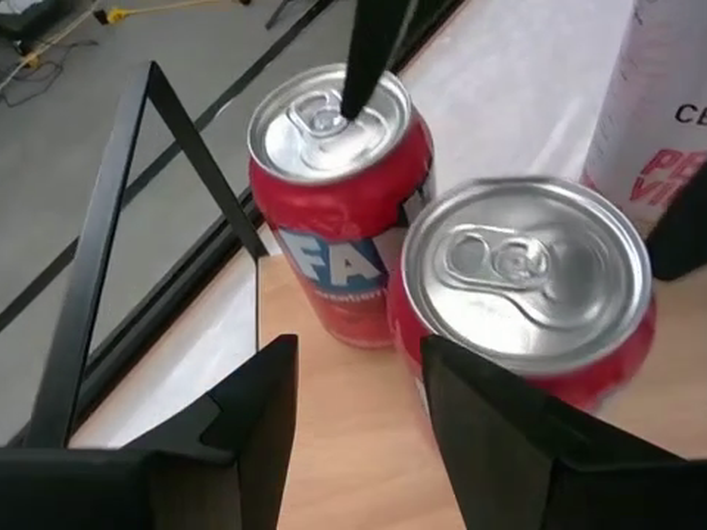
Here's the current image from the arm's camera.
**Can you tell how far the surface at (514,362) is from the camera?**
4.0 inches.

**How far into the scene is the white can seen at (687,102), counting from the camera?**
6.1 inches.

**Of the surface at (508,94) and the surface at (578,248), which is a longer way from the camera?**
The surface at (508,94).

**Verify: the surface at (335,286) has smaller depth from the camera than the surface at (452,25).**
Yes.

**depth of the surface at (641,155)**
7.1 inches.

